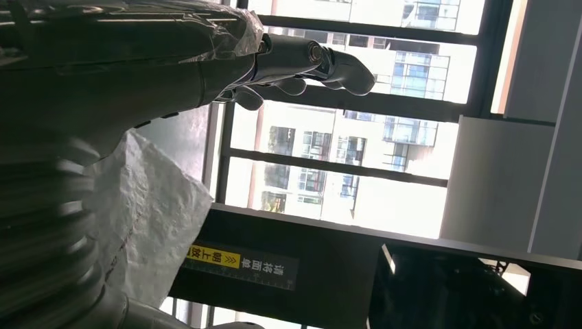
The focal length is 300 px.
How far off is the surface at [476, 267] from whoever took this picture? A rough figure will do. Don't use digits.
Thirty-seven centimetres.
How far off is the surface at [541, 285] from whoever took this picture? A rough figure will do. Don't use digits.
Thirty-six centimetres.
How far off is the surface at [393, 275] from whoever took this picture? A rough figure will do. Don't use digits.
Thirty-nine centimetres.
How far off is the surface at [483, 291] from whoever took this picture? A rough figure will do. Don't use digits.
Thirty-seven centimetres.
How far off is the surface at [569, 301] from whoever took this picture? A rough figure will do. Don't use digits.
Thirty-five centimetres.
